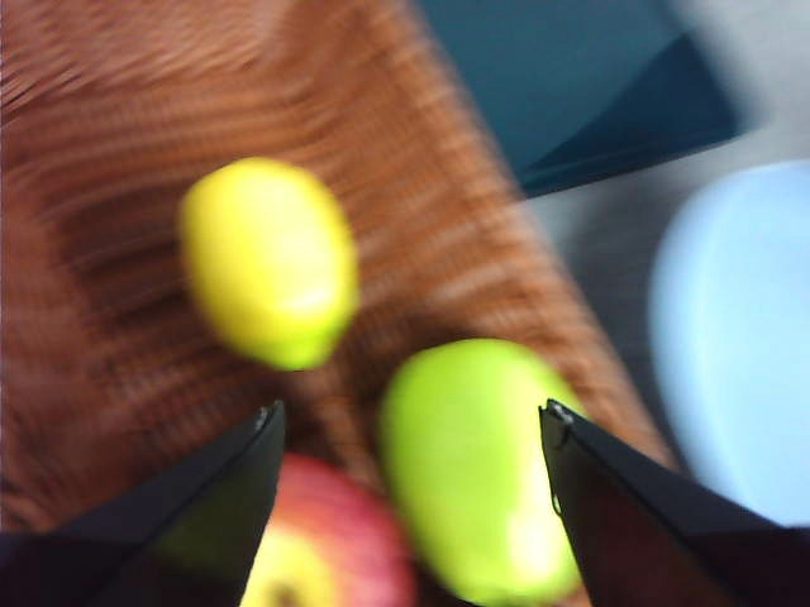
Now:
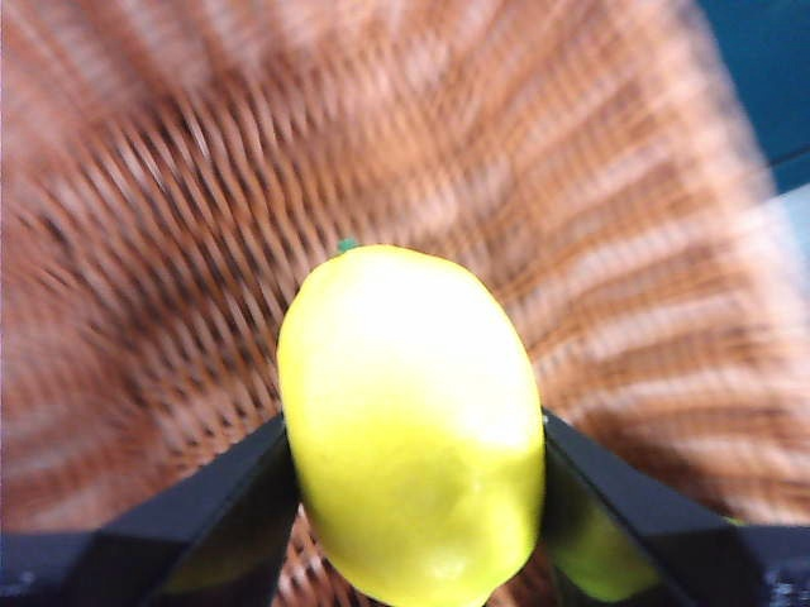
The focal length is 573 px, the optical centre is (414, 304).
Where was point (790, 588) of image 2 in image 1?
on the gripper
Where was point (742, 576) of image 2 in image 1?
on the gripper
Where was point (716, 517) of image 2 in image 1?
on the gripper
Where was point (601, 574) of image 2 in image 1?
on the gripper
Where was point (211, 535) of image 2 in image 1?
on the gripper
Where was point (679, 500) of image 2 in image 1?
on the gripper
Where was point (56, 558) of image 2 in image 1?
on the gripper
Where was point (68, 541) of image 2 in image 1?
on the gripper
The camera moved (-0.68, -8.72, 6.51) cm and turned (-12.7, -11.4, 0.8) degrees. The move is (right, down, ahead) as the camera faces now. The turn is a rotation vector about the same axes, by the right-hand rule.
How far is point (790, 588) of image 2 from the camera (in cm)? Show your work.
Same point in image 1: it moves with the camera, so can't triangulate
Estimated depth ≈ 5.3 cm
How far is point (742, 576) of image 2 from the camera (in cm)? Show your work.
Same point in image 1: it moves with the camera, so can't triangulate
Estimated depth ≈ 6.1 cm
